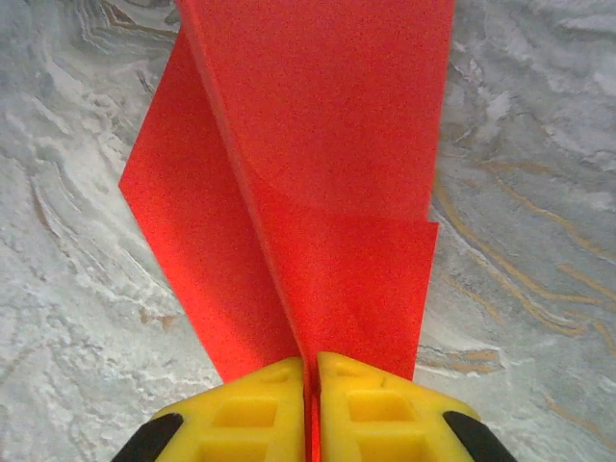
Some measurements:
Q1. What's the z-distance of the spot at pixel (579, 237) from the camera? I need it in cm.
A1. 9.4 centimeters

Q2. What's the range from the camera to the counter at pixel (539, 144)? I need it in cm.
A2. 10.2 centimeters

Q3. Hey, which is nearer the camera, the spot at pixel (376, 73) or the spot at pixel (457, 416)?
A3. The spot at pixel (457, 416)

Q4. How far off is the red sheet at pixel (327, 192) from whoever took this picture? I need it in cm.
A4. 10.5 centimeters

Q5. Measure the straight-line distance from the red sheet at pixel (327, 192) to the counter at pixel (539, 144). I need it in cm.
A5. 5.9 centimeters

